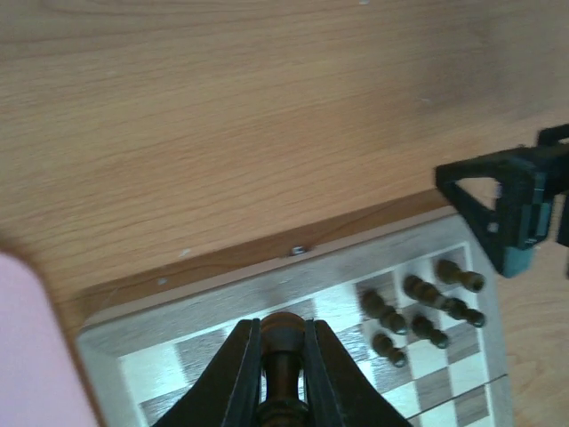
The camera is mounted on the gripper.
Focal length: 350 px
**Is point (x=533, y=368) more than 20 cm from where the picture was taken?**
Yep.

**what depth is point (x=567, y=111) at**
29.7 cm.

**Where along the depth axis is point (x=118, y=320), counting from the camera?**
20.4 cm.

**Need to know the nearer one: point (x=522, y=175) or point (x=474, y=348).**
Point (x=522, y=175).

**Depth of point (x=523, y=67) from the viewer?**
28.0 cm.

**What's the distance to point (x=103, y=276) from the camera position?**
22.1 cm.

